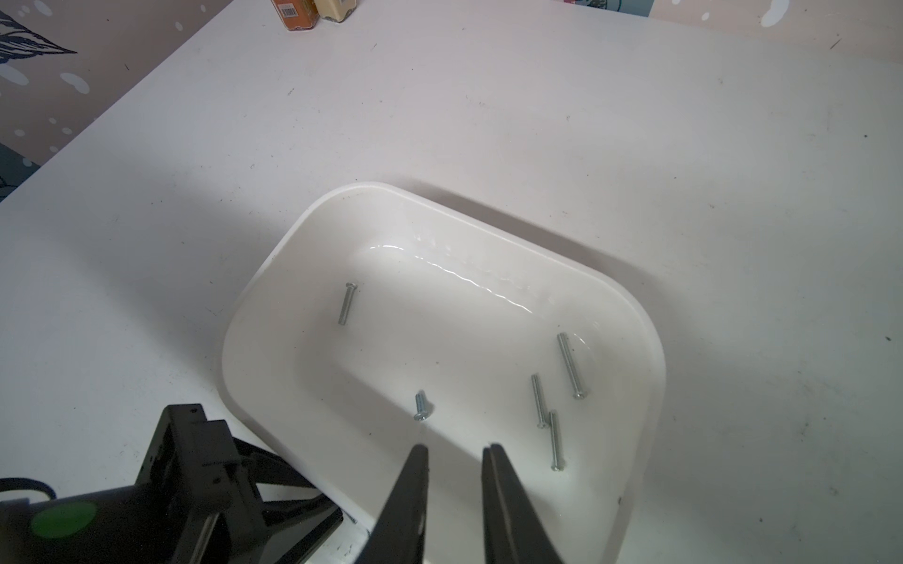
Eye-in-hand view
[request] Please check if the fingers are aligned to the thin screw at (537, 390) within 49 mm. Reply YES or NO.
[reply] NO.
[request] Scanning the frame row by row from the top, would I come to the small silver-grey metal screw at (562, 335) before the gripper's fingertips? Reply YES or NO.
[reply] YES.
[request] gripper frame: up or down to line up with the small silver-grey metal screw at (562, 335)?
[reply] Down.
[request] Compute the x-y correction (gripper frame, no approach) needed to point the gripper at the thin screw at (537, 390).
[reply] 60 mm to the right, then 79 mm down.
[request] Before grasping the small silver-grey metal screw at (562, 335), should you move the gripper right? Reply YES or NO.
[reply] YES.
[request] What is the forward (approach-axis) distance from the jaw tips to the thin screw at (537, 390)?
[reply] 107 mm.
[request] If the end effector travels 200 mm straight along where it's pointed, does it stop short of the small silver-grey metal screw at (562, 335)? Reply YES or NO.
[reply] NO.
